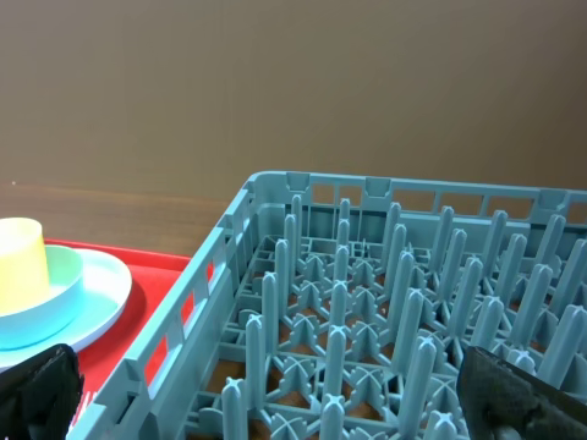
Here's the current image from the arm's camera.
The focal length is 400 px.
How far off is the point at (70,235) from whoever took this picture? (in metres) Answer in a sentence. From the viewpoint of this photo, the point at (70,235) is 0.535 metres away.
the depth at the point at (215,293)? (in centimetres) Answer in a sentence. The point at (215,293) appears at a camera distance of 33.0 centimetres.
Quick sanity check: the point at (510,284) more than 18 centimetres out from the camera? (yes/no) yes
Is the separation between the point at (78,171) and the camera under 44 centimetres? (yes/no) no
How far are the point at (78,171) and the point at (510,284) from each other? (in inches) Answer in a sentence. The distance of the point at (78,171) from the point at (510,284) is about 26.3 inches.
